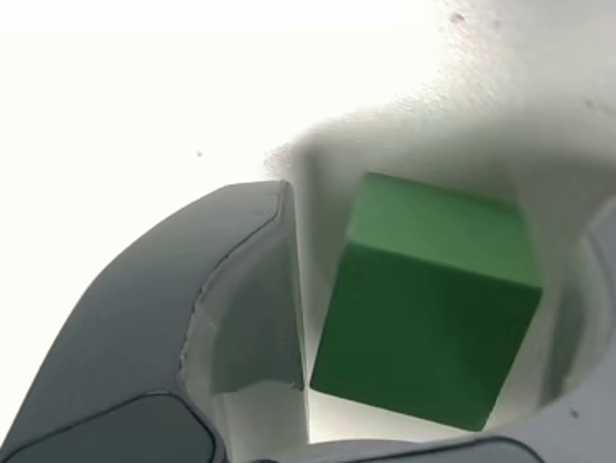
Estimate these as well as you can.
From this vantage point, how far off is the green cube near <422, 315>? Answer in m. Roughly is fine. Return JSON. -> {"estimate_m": 0.12}
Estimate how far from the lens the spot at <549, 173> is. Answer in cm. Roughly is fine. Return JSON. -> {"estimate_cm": 15}
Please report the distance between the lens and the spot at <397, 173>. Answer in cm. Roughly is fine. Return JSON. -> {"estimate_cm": 16}
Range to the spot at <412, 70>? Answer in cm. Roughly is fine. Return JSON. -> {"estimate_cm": 15}
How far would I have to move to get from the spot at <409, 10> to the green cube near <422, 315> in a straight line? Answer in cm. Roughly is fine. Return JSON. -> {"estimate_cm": 7}
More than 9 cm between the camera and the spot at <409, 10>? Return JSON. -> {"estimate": true}
